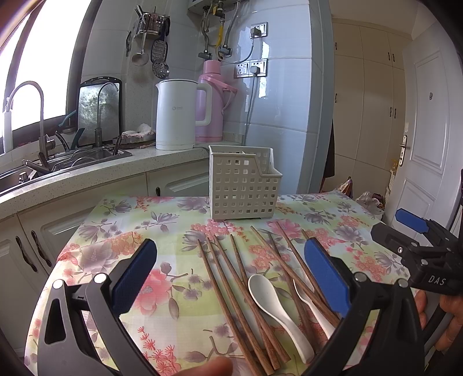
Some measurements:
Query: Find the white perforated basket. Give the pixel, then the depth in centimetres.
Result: [242, 185], 35.5 centimetres
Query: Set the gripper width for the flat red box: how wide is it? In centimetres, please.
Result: No flat red box in view
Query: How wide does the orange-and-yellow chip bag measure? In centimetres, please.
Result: Not found
